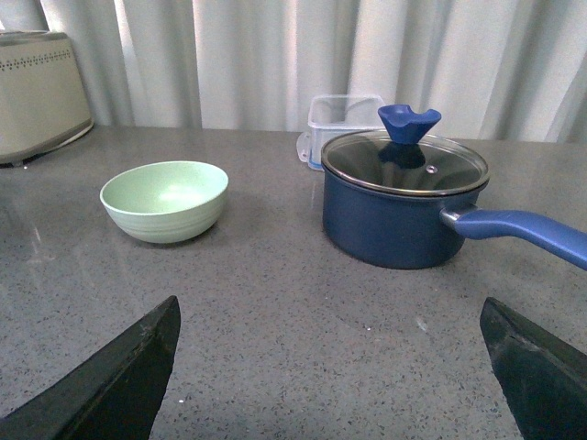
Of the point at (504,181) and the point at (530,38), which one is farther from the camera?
The point at (530,38)
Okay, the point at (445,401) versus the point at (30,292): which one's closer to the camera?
The point at (445,401)
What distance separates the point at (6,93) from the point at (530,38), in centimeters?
Roughly 90 cm
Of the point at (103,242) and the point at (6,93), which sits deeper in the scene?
The point at (6,93)
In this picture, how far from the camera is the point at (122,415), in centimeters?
Roughly 7 cm
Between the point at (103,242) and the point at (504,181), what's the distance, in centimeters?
Roughly 57 cm
